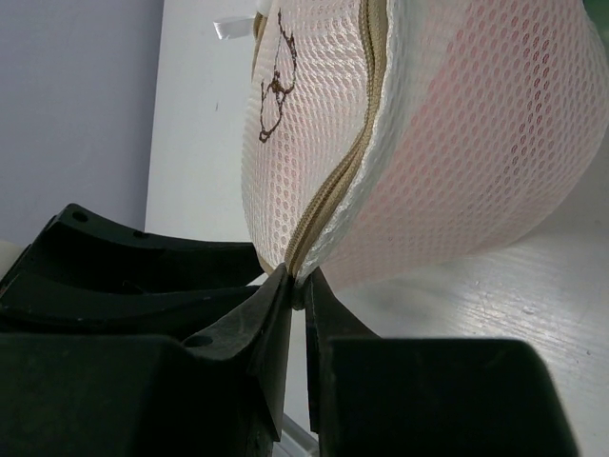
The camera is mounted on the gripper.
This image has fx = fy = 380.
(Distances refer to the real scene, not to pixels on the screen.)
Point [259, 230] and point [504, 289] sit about 15.1 centimetres from each other.
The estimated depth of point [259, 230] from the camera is 16.9 centimetres.
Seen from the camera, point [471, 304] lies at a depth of 23.4 centimetres.
